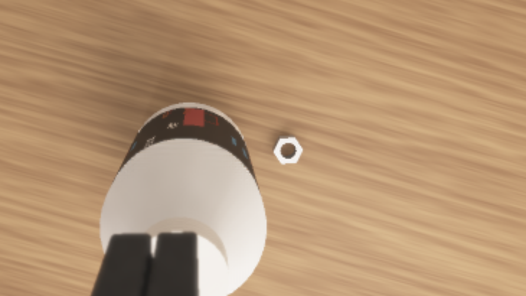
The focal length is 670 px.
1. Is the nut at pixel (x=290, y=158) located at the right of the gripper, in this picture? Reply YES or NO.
YES
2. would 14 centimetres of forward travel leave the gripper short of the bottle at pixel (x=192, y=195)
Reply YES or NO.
NO
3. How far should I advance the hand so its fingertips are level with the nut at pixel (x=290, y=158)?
20.2 centimetres
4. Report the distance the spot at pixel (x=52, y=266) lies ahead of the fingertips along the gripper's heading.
20.7 centimetres
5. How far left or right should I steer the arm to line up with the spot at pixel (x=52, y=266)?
6.9 centimetres left
